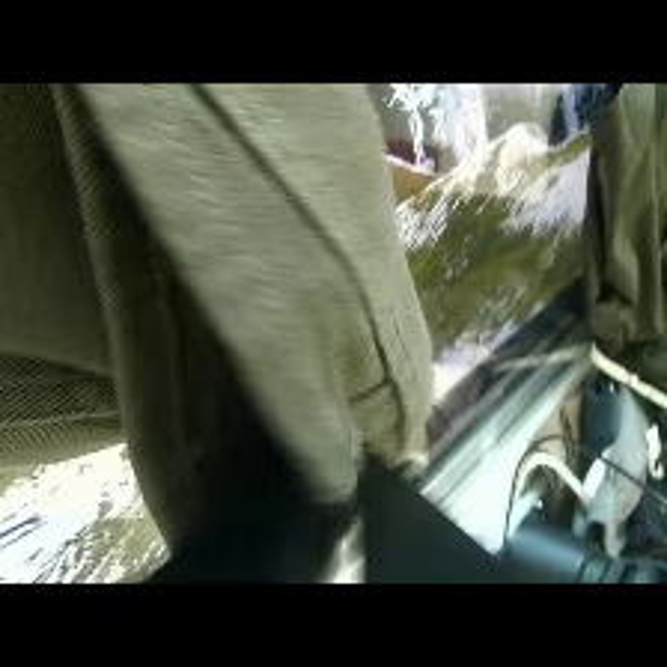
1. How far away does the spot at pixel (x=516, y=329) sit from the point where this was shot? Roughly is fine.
Its depth is about 0.62 meters.
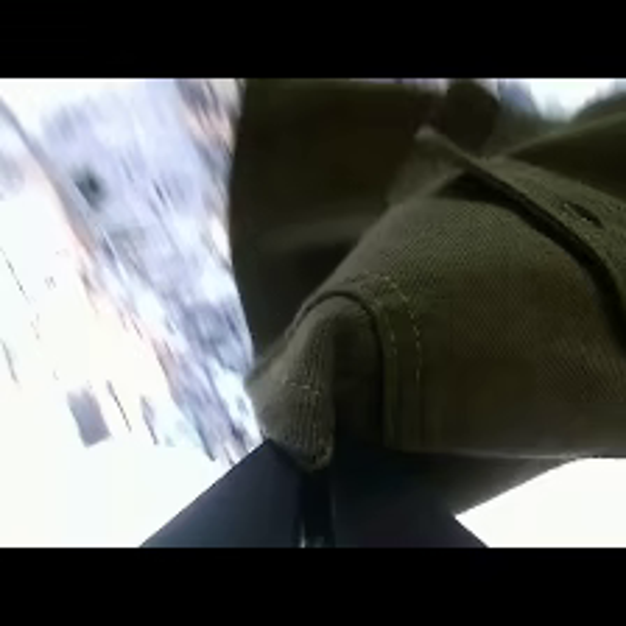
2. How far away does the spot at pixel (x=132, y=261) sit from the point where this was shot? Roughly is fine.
Its depth is about 0.45 meters.
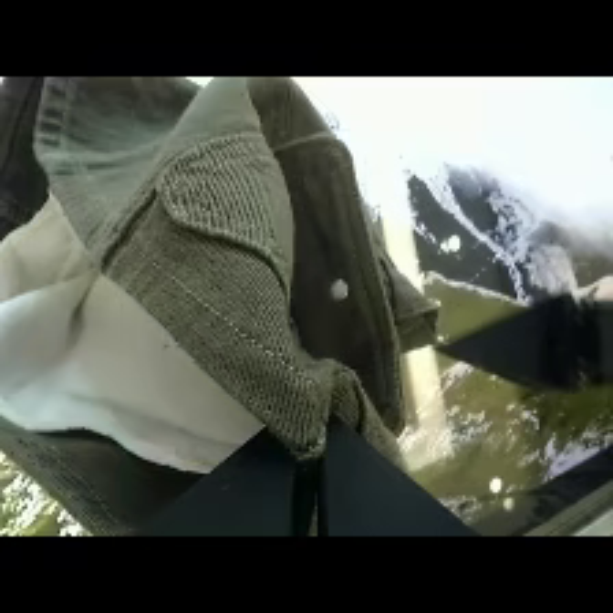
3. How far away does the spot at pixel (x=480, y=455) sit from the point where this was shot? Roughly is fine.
Its depth is about 0.60 meters.
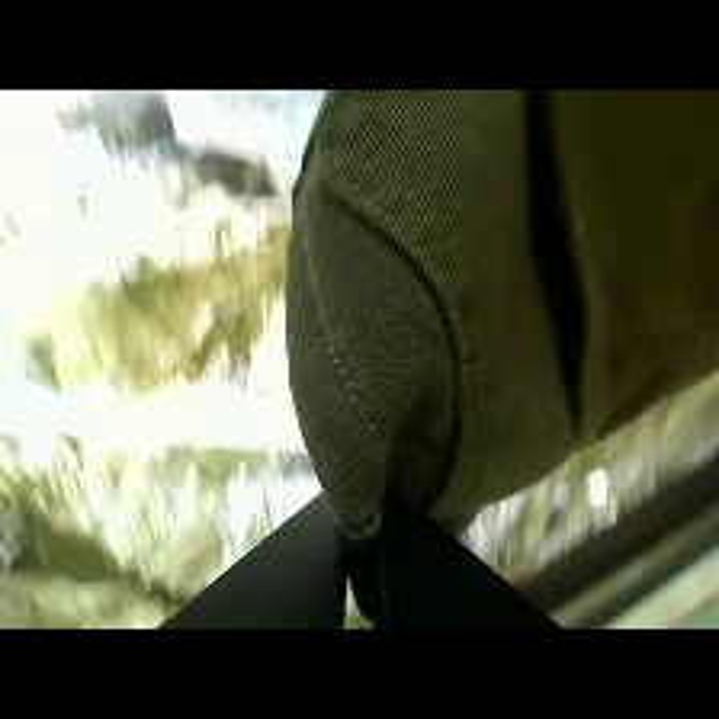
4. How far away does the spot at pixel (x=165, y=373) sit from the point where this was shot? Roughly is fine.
Its depth is about 0.41 meters.
